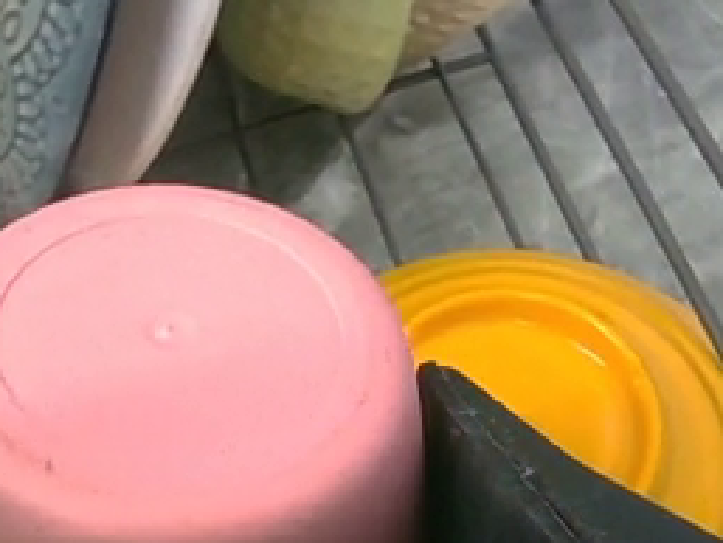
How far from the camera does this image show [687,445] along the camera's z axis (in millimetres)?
215

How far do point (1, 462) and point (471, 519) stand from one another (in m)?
0.047

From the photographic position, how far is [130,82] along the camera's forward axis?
0.710 ft

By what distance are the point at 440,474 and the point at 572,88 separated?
9.27 inches

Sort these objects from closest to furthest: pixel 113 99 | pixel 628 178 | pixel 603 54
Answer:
pixel 113 99, pixel 628 178, pixel 603 54

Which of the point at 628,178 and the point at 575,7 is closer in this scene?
the point at 628,178

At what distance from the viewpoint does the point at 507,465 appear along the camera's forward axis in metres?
0.108

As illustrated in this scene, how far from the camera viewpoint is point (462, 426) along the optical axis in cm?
12.2

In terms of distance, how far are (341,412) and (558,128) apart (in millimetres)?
238

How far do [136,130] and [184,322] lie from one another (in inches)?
4.65

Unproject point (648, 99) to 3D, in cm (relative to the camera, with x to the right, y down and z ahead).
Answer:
(8.3, -5.1, 33.9)

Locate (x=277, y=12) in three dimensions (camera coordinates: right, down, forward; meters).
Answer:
(-0.021, -0.063, 0.267)

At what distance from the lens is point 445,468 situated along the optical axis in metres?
0.124

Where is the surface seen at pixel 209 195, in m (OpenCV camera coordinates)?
(-0.018, -0.009, 0.132)

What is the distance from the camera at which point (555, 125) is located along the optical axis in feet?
1.103

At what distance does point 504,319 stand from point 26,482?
14.1 cm

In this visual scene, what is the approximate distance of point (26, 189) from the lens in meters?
0.234

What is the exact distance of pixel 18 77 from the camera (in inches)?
8.37

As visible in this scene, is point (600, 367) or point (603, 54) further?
point (603, 54)

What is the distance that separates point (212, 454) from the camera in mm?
107

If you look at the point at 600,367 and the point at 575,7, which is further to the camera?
the point at 575,7

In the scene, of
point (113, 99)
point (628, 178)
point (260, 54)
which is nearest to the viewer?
point (113, 99)

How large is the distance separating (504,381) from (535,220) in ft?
0.355
